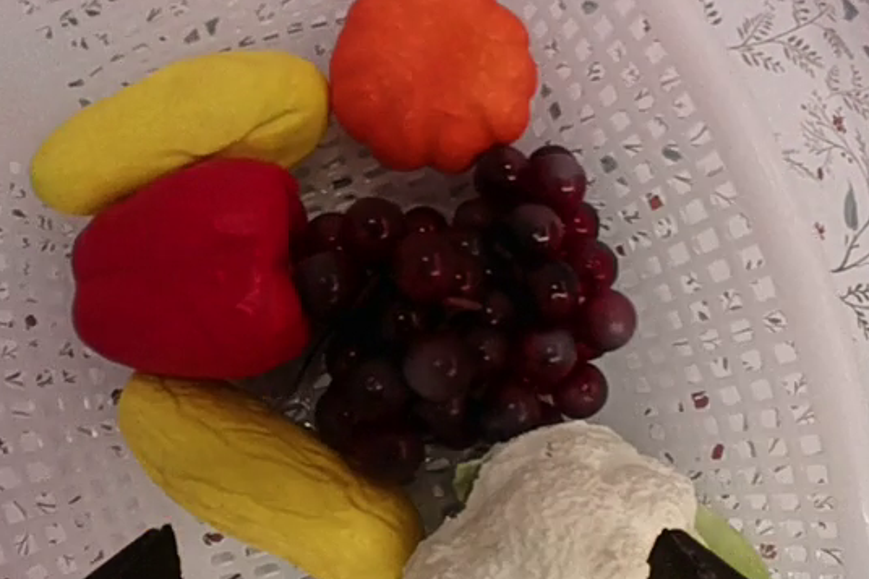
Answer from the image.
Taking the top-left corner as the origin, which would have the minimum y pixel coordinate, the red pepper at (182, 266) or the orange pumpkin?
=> The orange pumpkin
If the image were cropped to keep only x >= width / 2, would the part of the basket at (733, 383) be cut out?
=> No
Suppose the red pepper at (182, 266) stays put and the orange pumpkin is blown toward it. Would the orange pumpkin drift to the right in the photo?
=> No
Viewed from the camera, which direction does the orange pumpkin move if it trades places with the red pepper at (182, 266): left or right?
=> Left
